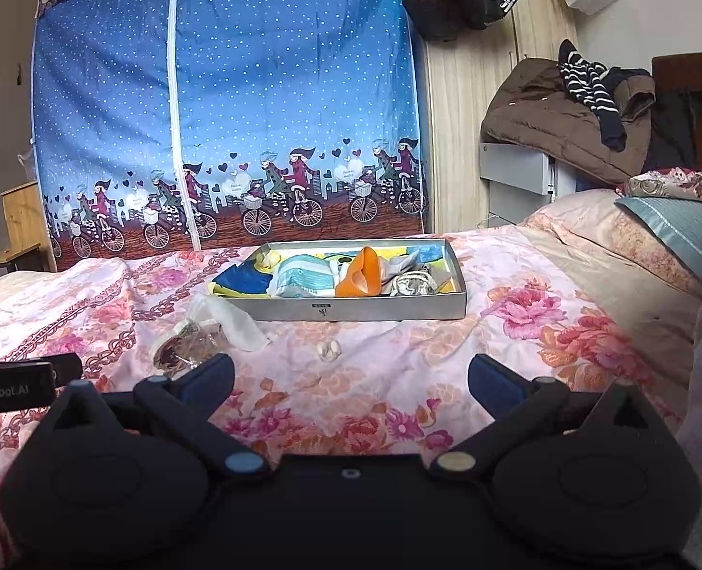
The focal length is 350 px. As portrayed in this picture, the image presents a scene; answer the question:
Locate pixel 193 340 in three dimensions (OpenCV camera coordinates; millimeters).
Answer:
(-172, 61, 378)

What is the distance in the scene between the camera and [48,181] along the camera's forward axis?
1076 mm

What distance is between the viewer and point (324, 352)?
0.415 m

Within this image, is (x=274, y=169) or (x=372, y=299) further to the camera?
(x=274, y=169)

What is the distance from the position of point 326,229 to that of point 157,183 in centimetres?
63.0

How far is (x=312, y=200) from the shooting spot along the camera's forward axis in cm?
123.9

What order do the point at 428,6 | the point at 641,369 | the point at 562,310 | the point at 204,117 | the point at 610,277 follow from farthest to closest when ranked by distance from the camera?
1. the point at 204,117
2. the point at 428,6
3. the point at 610,277
4. the point at 562,310
5. the point at 641,369

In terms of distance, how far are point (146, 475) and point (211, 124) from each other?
1.254 metres

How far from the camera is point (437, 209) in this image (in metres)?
1.328

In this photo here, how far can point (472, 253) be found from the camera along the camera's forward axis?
66.1cm

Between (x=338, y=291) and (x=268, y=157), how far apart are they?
83.0 cm

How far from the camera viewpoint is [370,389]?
1.146 ft

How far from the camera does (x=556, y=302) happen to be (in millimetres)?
470

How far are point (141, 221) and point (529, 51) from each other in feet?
5.225

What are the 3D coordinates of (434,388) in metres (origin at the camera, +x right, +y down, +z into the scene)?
(0.079, 0.099, 0.340)

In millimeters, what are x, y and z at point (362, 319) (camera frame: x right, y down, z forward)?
(15, 45, 481)

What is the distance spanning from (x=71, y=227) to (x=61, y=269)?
0.207 meters

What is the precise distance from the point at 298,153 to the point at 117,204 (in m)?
0.698

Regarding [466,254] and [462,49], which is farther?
[462,49]

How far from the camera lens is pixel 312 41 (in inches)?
41.09

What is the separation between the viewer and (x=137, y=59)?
965mm

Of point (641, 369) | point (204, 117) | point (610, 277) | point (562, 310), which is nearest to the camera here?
point (641, 369)

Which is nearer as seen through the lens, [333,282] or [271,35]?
[333,282]
